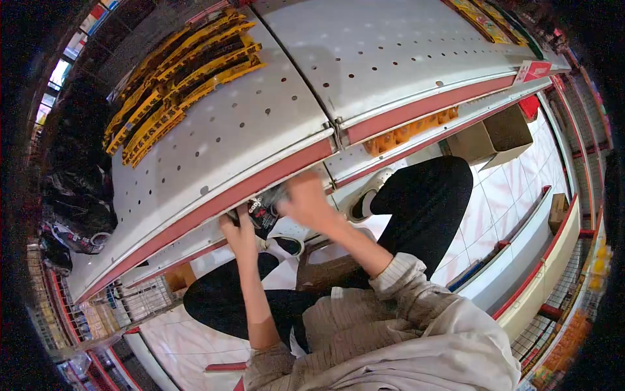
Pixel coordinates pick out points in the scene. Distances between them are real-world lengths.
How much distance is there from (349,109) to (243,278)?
0.30 meters

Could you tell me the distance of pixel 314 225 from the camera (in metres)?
0.33

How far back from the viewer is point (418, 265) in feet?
1.11

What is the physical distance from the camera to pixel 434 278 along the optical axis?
85.9 cm

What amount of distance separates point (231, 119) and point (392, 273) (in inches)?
13.68

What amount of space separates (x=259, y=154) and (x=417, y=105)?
15.1cm

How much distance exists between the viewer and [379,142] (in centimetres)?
39.5

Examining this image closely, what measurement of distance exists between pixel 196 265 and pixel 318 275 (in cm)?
70.0

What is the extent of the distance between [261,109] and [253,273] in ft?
0.86

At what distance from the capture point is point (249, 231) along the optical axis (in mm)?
308

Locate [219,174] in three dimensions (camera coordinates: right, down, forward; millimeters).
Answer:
(-78, -21, 152)

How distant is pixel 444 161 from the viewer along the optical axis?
41.4cm

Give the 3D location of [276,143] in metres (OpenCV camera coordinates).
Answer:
(-0.029, -0.044, 0.150)

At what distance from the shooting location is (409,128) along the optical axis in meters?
0.38

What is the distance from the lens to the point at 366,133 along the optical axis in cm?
16.7

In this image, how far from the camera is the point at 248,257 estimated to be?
0.30 m

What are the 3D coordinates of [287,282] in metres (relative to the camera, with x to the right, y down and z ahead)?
(-0.118, 0.383, 0.874)

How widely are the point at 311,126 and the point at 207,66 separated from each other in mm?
105
